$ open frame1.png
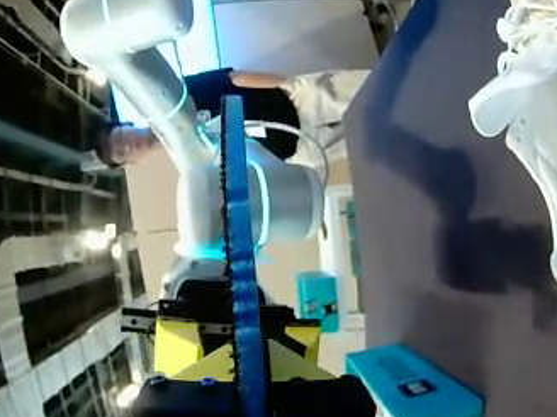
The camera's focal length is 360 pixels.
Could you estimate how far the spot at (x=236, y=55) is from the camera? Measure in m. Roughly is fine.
I'd estimate 2.2 m.
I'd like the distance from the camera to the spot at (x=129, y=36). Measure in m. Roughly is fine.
I'd say 0.4 m.
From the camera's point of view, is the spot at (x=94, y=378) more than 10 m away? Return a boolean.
false
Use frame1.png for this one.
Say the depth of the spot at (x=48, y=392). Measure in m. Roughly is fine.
Estimated at 3.5 m.
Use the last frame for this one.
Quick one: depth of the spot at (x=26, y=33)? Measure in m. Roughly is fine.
About 3.4 m.
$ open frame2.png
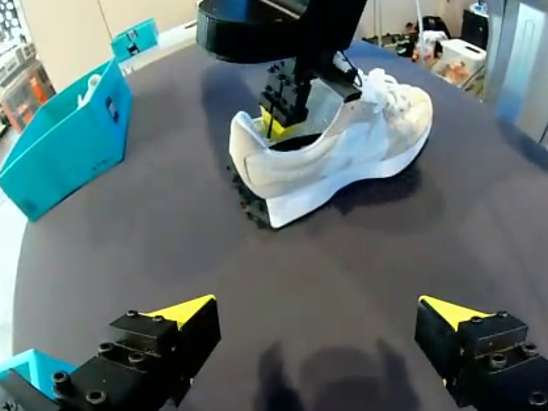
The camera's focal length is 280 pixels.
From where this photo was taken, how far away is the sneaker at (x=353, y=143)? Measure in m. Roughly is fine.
Depth: 0.3 m.
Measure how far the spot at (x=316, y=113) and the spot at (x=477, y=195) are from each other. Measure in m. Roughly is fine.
About 0.2 m.
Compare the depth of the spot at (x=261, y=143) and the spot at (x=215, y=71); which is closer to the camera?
The spot at (x=261, y=143) is closest.
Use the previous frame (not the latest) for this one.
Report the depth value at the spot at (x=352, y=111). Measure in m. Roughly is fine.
1.0 m, roughly.
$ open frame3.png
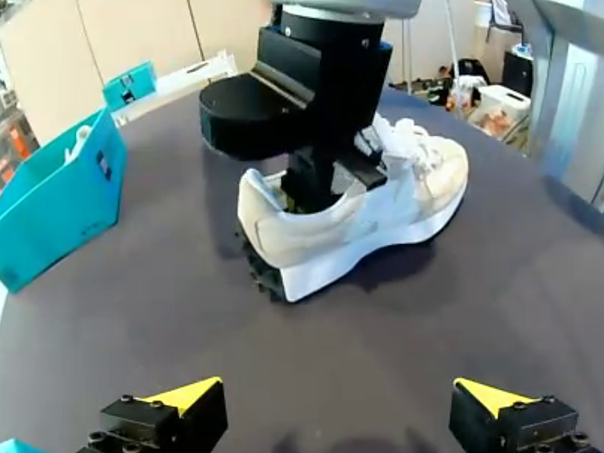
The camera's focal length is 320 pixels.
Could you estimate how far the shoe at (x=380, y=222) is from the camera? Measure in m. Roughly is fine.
Somewhere near 0.3 m.
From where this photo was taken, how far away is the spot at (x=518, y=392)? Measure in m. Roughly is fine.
About 0.2 m from the camera.
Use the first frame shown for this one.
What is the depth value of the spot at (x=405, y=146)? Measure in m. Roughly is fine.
0.7 m from the camera.
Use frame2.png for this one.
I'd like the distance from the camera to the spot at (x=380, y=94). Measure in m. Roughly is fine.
Its depth is about 0.3 m.
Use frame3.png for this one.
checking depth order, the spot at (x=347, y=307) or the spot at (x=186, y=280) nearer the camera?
The spot at (x=347, y=307) is the nearer one.
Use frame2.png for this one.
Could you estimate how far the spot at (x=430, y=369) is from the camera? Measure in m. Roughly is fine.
The depth is 0.2 m.
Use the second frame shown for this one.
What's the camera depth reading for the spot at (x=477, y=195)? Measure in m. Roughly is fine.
Close to 0.3 m.
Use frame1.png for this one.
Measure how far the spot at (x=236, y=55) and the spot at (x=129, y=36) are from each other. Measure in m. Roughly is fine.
Best guess: 2.0 m.
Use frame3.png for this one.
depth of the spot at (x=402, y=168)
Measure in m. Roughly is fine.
It's 0.3 m away.
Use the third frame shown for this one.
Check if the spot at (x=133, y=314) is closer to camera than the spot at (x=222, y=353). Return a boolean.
false
